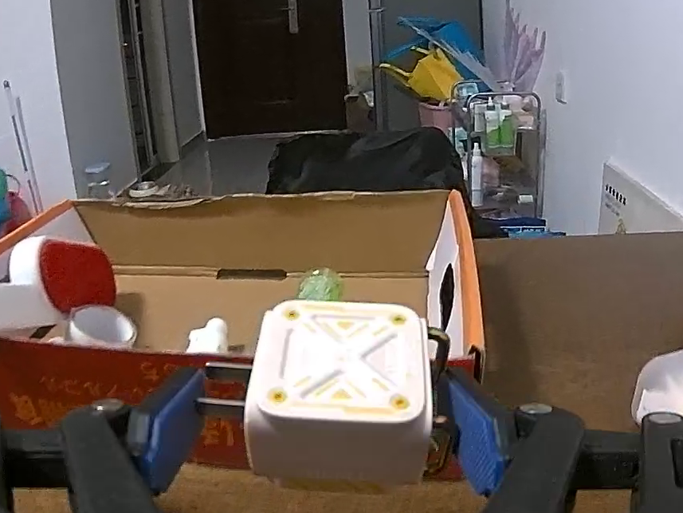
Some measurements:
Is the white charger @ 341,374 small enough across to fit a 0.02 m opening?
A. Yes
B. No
B.
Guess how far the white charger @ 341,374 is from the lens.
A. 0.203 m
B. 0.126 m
B.
